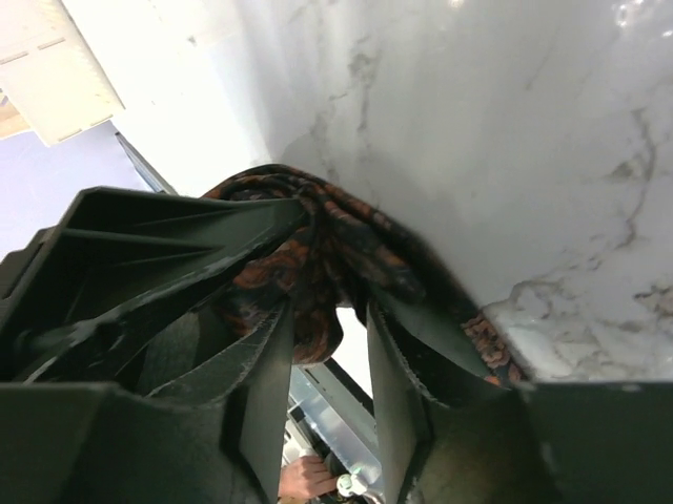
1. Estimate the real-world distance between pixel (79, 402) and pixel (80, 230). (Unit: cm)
Around 12.1 centimetres, point to point.
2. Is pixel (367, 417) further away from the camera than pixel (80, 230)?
yes
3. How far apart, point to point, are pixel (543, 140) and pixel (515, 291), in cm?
About 4.2 centimetres.
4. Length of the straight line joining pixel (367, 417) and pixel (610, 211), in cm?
Looks like 30.8 centimetres.
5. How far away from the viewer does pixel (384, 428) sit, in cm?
About 10.5 centimetres.
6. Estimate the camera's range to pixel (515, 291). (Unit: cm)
I'd say 10.0 centimetres.
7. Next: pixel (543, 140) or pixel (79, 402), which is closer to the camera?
Pixel (79, 402) sits closer.
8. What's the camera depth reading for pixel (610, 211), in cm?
Maybe 6.8 centimetres.
